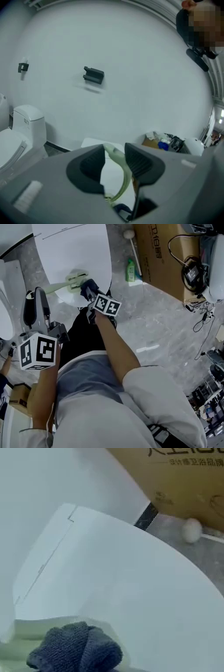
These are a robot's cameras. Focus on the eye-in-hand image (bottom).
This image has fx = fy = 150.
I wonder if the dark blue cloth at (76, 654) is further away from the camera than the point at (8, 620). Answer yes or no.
No.
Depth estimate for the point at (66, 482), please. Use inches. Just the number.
25
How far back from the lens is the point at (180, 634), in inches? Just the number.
6
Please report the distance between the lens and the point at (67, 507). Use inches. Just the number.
19
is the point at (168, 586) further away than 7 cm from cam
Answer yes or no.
Yes.
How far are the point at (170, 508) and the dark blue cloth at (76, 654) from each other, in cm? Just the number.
85
